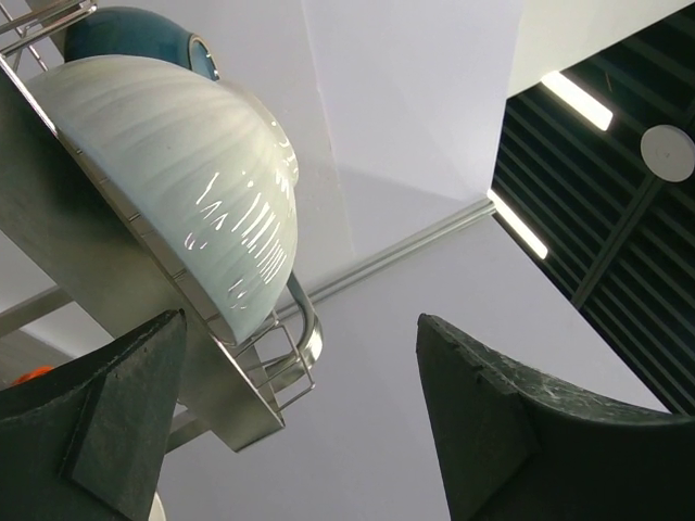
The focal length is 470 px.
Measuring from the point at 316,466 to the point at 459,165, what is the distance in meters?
0.660

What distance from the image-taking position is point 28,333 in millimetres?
708

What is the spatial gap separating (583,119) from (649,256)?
0.725 meters

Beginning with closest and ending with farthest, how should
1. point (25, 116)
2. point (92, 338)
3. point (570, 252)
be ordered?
point (25, 116), point (92, 338), point (570, 252)

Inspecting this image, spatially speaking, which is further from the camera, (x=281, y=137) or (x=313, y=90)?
(x=313, y=90)

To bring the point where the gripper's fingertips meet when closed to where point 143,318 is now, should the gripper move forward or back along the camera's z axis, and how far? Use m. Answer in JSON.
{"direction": "forward", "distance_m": 0.020}

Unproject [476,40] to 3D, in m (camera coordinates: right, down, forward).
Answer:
(0.200, -0.345, 0.755)

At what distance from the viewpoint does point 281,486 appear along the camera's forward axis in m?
0.880

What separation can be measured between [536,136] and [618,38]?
161.1 centimetres

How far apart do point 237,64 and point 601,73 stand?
79.67 inches

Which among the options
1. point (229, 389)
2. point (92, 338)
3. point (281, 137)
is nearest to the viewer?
point (281, 137)

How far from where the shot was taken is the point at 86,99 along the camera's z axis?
123mm

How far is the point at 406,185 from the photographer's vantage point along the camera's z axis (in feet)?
3.087

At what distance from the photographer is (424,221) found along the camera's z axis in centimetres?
107.0

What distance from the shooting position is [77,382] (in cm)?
7.9

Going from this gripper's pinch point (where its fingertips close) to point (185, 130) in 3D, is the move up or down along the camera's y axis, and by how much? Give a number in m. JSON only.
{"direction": "up", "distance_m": 0.056}

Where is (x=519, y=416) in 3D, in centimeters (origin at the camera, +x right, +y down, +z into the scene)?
(2.7, 2.5, 7.7)

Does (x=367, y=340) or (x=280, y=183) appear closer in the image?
(x=280, y=183)

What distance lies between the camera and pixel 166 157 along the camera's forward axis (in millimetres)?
124

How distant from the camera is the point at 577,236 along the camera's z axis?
274.3 cm

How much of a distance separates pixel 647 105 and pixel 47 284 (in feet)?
7.197

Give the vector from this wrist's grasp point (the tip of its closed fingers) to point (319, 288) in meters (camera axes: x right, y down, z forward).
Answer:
(-0.049, 0.043, 0.906)

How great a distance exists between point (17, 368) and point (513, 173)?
2.877 m

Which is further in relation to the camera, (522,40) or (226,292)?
(522,40)

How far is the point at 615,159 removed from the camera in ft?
7.381

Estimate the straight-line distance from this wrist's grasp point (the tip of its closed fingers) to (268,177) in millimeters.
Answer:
47

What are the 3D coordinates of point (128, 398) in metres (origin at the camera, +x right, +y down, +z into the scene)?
(-0.046, 0.029, 0.095)
